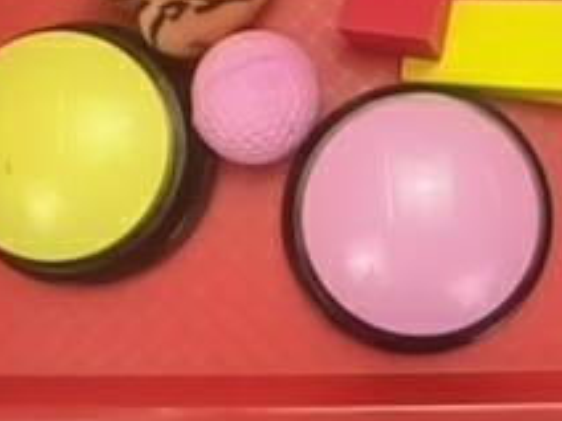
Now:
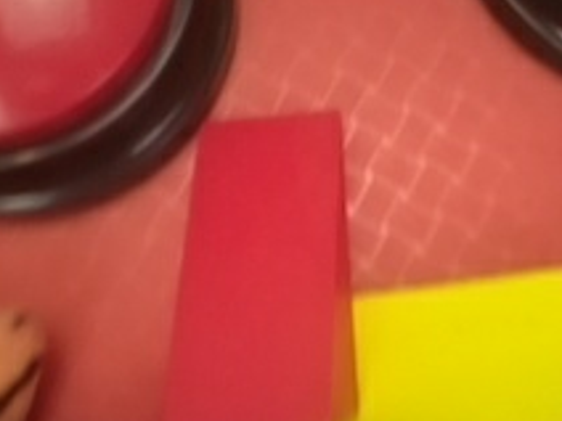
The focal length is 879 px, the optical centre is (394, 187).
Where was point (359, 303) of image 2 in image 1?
[457, 1]
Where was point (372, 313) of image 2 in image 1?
[463, 7]
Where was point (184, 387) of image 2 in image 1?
[352, 4]
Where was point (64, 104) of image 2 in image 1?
out of view
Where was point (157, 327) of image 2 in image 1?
out of view
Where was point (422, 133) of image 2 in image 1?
out of view
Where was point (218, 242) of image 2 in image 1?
out of view
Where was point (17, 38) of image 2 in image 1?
out of view
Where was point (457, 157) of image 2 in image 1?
out of view
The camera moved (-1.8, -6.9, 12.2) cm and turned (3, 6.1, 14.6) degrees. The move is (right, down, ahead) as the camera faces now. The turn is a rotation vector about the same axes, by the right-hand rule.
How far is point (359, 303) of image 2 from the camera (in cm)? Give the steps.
Same point in image 1: (457, 1)
Lens distortion: small
Without the rotation = (457, 1) rotated by (-3, -6.1, -14.6) degrees = (321, 50)
Shift in y = 50 - 303 = -253 px
Pixels from centre = 50 - 187 = -137 px
Depth = (focal length × move down - pixels from centre × move ahead) / shift = (879 × (-6.9) - (-137) × 12.2) / (-253) = (-6065.1 - (-1671.4)) / (-253) = -4393.7 / (-253) = 17.4 cm
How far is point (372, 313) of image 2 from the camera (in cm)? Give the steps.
Same point in image 1: (463, 7)
Lens distortion: small
Without the rotation = (463, 7) rotated by (-3, -6.1, -14.6) degrees = (329, 54)
Shift in y = 54 - 313 = -259 px
Pixels from centre = 54 - 187 = -133 px
Depth = (focal length × move down - pixels from centre × move ahead) / shift = (879 × (-6.9) - (-133) × 12.2) / (-259) = (-6065.1 - (-1622.6)) / (-259) = -4442.5 / (-259) = 17.2 cm
